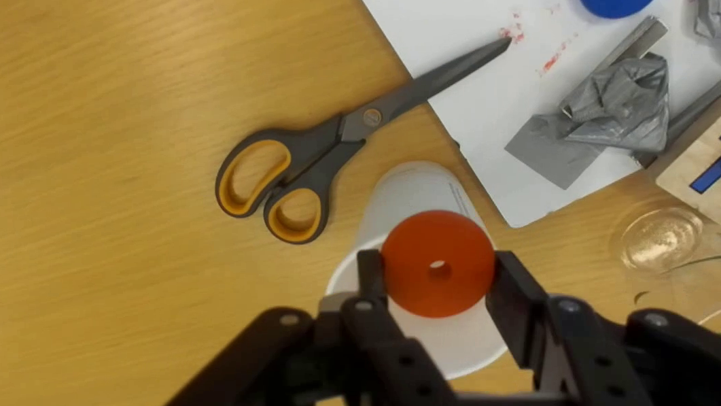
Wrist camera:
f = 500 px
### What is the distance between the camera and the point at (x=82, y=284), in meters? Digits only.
0.381

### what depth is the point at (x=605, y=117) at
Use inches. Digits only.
10.6

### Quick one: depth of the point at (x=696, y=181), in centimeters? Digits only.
27.0

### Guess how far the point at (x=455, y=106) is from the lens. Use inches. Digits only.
11.3

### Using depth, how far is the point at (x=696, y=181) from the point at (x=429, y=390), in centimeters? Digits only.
25.0

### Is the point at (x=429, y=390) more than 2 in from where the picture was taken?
yes

